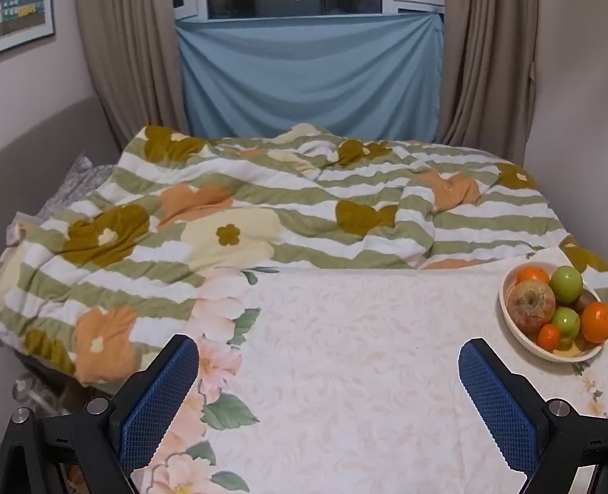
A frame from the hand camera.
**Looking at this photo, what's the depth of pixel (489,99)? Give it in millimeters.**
Roughly 1240 mm.

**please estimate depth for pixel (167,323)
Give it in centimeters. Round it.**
67 cm from the camera.

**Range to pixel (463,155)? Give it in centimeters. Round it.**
It's roughly 122 cm from the lens.

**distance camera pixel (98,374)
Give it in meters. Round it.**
Roughly 0.61 m from the viewpoint.

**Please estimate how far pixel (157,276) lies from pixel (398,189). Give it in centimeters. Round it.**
Somewhere around 77 cm.

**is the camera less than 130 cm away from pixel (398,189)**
yes

